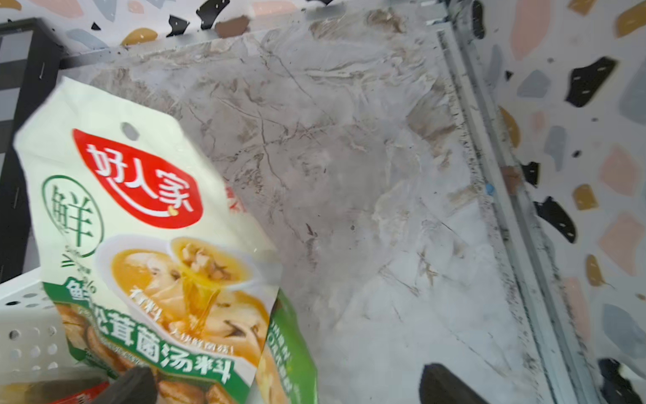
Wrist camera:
Q1. For pixel (200, 240) and pixel (607, 8), which is farther from the camera?
A1. pixel (607, 8)

Q2. Would you say pixel (512, 250) sits under 0.63 m away from the camera? Return a boolean.
A2. True

Q3. Tell me which of pixel (237, 225) and pixel (618, 18) sits nearer to the lens.
A3. Should be pixel (237, 225).

Q4. what is distance of pixel (602, 332) to the camera
Answer in m.
A4. It's 0.281 m away.

Q5. i need the depth for pixel (598, 58)
Answer in m.
A5. About 0.265 m.

Q6. distance from pixel (512, 250) to pixel (602, 332) in m?
A6. approx 0.099 m

